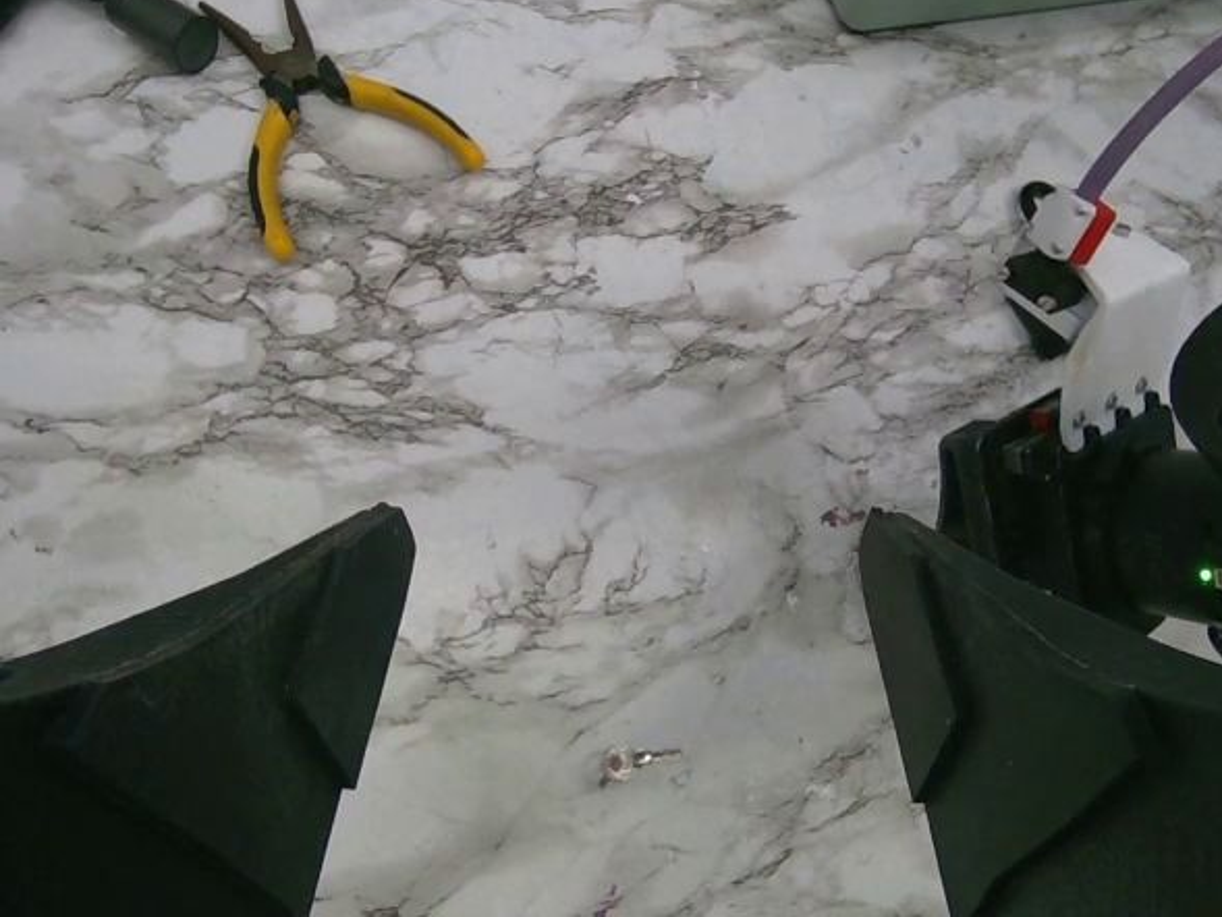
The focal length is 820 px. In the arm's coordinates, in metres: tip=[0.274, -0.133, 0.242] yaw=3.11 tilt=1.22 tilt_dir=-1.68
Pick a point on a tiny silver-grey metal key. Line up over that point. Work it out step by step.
Tiny silver-grey metal key: at (619, 762)
Going straight down, the gripper lands at: (539, 640)
Error right in the image ≈ 0.037 m
Error up in the image ≈ -0.051 m
Image right, in the arm's axes = (cos(yaw), sin(yaw)) = (cos(3.11), sin(3.11)) = (-1.000, 0.032)
Image up, in the arm's axes = (-sin(yaw), cos(yaw)) = (-0.032, -1.000)
Move = error right · image right + error up · image up = 0.037 · (-1.000, 0.032) + (-0.051) · (-0.032, -1.000) = (-0.035, 0.052) m
Target = tip + move = (0.274, -0.133) + (-0.035, 0.052) = (0.239, -0.081) m
Length of the move = √((-0.035)² + 0.052²) = 0.063 m
Lined up already (within 0.02 m)? 0.063 ≥ 0.02, so no
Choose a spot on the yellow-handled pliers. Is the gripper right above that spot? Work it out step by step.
Yellow-handled pliers: at (297, 71)
Going straight down, the gripper lands at: (539, 640)
Error right in the image ≈ -0.137 m
Error up in the image ≈ 0.269 m
Image right, in the arm's axes = (cos(yaw), sin(yaw)) = (cos(3.11), sin(3.11)) = (-1.000, 0.032)
Image up, in the arm's axes = (-sin(yaw), cos(yaw)) = (-0.032, -1.000)
Move = error right · image right + error up · image up = -0.137 · (-1.000, 0.032) + 0.269 · (-0.032, -1.000) = (0.128, -0.273) m
Target = tip + move = (0.274, -0.133) + (0.128, -0.273) = (0.402, -0.406) m
Length of the move = √(0.128² + (-0.273)²) = 0.302 m
Lined up (within 0.02 m)? 0.302 ≥ 0.02, so no
